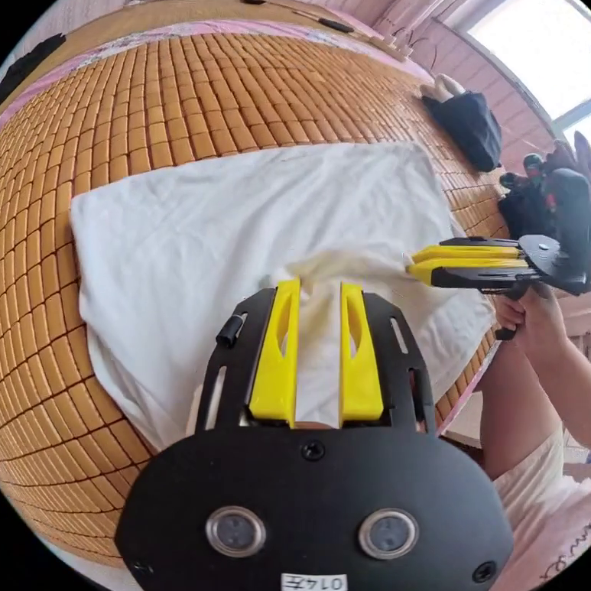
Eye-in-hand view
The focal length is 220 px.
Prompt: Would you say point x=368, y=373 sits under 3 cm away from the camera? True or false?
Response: False

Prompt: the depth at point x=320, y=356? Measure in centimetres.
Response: 18.8 cm

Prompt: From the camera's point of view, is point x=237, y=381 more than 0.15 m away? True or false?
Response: False

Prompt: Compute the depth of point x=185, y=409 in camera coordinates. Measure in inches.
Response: 5.9 in

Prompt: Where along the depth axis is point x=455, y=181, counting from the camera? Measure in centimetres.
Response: 35.1 cm

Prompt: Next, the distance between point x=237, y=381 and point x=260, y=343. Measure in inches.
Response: 0.7 in

